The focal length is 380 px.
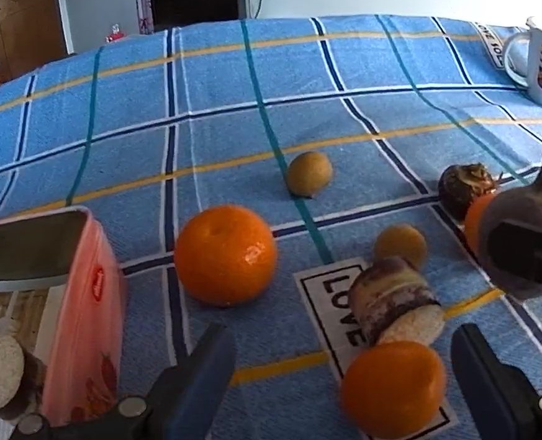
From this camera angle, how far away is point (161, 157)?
27.6cm

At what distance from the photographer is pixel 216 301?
0.16 meters

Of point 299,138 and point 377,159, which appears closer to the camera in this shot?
point 377,159

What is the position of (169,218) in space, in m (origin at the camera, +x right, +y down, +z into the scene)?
(-0.060, -0.001, 0.219)

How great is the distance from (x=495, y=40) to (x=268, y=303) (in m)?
0.44

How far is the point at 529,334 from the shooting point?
5.46 inches

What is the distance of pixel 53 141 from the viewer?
0.30 meters

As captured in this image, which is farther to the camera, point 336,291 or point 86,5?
point 86,5

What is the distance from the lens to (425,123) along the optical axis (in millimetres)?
288

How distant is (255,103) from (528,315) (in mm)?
266

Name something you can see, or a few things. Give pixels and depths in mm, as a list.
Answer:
- open pink tin (85,325): 128 mm
- cut purple root (397,308): 127 mm
- blue checked tablecloth (229,118): 307 mm
- dark brown fruit (468,187): 194 mm
- small orange (393,388): 105 mm

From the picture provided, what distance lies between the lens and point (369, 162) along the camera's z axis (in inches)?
9.88

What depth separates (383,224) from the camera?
0.665 feet

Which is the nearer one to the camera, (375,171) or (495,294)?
(495,294)

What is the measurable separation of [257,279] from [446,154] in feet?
0.58

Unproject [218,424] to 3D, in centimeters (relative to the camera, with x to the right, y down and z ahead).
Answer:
(-2.2, 7.5, 12.6)

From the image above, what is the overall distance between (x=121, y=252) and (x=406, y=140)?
0.21 metres

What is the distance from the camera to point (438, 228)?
19.7 centimetres
